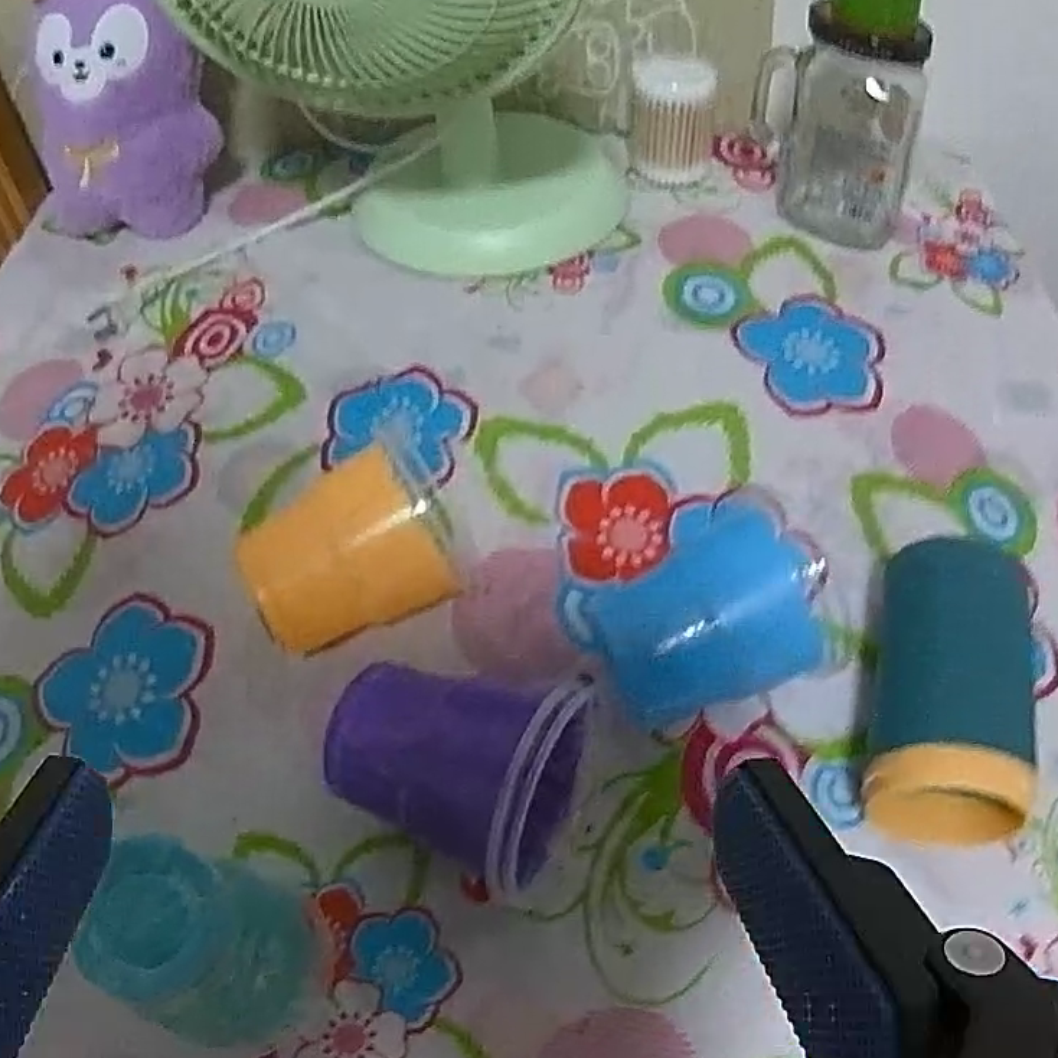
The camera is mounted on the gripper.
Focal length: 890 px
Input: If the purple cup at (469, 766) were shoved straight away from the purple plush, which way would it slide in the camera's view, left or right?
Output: Right.
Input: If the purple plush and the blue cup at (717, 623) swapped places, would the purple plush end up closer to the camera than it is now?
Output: Yes.
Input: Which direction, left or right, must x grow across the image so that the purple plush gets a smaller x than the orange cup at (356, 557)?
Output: Right.
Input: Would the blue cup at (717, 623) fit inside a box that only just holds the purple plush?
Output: Yes.
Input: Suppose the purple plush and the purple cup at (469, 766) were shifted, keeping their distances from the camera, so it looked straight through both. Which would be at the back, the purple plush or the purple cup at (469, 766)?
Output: The purple plush.
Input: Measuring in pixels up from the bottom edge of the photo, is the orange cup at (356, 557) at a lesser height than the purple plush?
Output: Yes.
